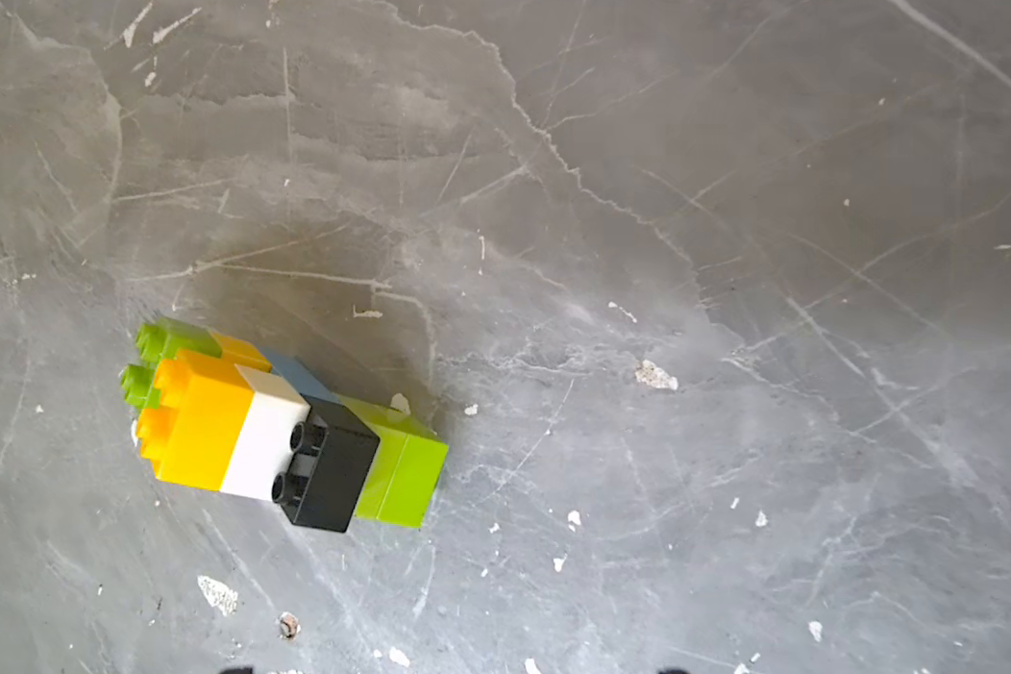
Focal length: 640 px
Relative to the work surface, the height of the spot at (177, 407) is 96 mm.
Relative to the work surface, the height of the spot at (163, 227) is 0 mm.
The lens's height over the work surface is 256 mm.
